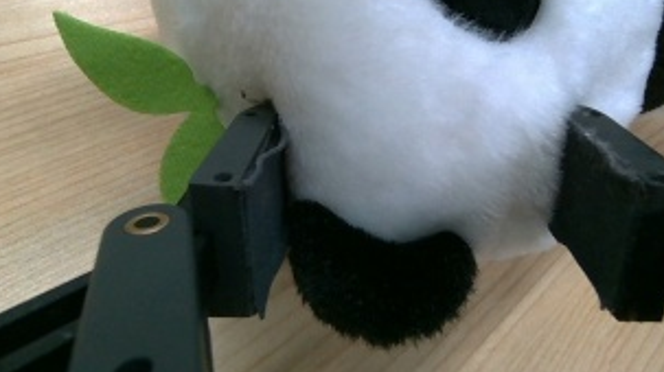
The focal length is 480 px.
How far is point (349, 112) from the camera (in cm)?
7.8
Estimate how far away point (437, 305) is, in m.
0.081
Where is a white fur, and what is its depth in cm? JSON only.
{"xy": [424, 110], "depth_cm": 7.6}
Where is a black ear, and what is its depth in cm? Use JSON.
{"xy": [386, 289], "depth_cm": 8.0}
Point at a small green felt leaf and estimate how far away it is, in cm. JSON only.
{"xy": [196, 136], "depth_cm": 11.4}
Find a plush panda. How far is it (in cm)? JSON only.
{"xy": [430, 3], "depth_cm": 7.4}
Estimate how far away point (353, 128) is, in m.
0.078
